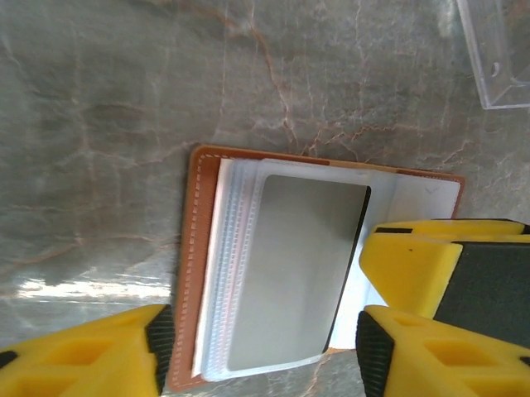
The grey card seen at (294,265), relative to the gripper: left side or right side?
right

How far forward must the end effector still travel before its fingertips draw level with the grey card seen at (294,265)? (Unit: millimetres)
45 mm

